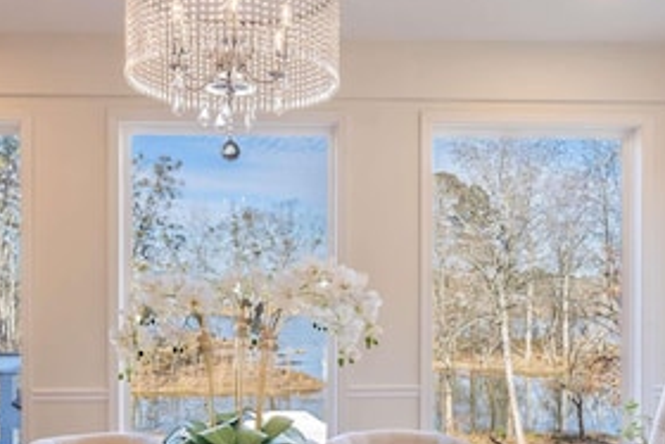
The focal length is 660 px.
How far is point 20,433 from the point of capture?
11.0ft

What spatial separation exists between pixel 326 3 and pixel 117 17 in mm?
1587

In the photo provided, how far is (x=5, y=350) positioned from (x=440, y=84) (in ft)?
9.13

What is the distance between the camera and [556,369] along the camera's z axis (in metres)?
3.78

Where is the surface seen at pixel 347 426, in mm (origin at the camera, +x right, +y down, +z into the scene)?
(76, 1115, 3468)

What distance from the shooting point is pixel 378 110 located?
370 centimetres

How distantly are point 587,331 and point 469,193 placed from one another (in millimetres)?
1037

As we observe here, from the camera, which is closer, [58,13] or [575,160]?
[58,13]

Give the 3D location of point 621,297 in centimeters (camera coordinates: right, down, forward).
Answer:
(162, 46, 386)

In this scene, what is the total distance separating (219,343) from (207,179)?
1.73m

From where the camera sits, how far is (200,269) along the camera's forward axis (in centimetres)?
360

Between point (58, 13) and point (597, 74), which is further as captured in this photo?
point (597, 74)

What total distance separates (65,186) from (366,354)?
71.9 inches

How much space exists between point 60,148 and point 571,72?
9.07 feet

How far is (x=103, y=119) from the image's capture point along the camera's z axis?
3497 millimetres

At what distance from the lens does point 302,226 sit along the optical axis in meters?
3.68

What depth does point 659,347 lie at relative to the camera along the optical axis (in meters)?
3.73

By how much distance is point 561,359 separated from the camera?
3.79 meters

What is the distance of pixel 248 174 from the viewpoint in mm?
3675

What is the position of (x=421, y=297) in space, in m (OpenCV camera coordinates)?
(0.47, 0.43, 3.59)
